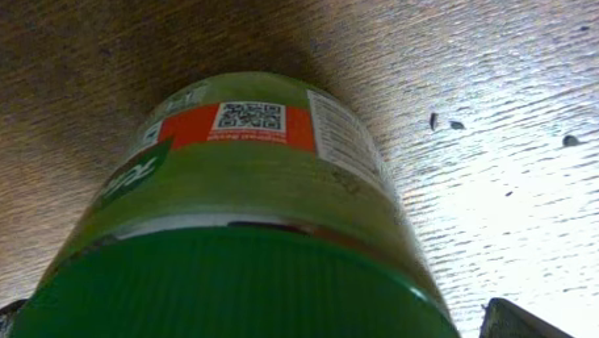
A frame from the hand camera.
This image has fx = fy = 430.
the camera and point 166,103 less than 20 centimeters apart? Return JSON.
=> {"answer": true}
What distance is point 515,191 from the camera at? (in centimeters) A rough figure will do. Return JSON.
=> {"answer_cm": 12}
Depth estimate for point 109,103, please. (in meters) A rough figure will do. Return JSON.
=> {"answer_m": 0.10}
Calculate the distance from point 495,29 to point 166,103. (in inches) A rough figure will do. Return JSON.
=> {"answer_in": 3}
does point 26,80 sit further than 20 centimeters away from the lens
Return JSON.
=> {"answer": false}
